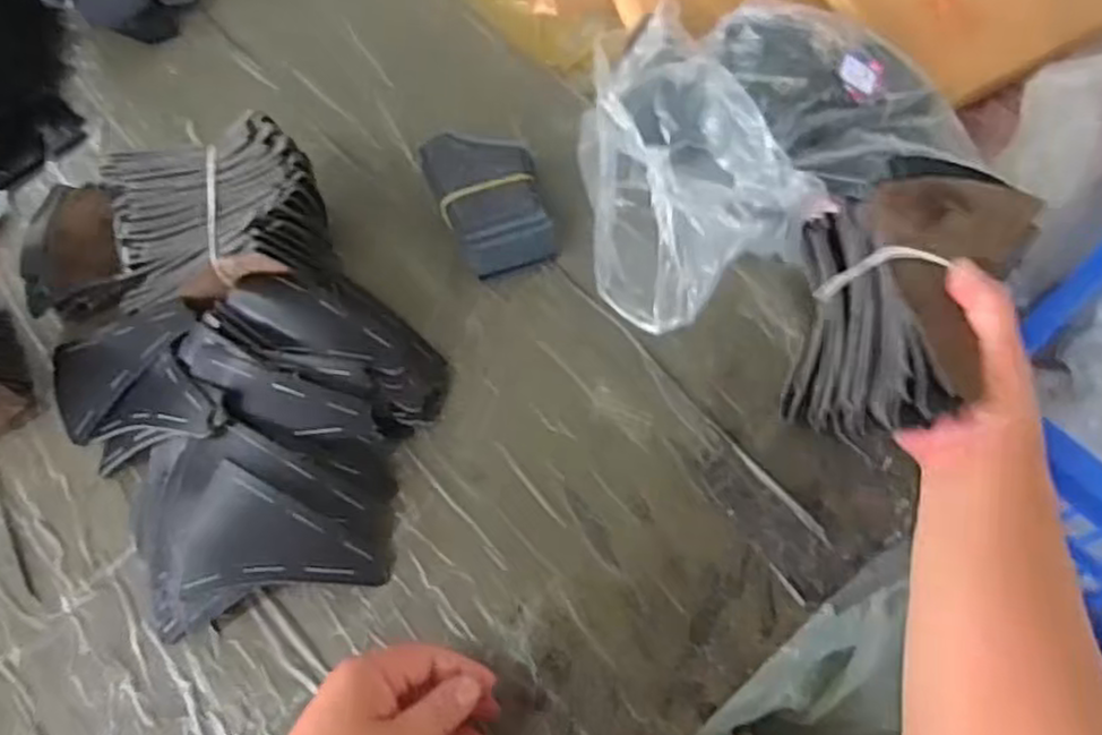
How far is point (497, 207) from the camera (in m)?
0.580
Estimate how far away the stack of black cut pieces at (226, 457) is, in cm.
52.2
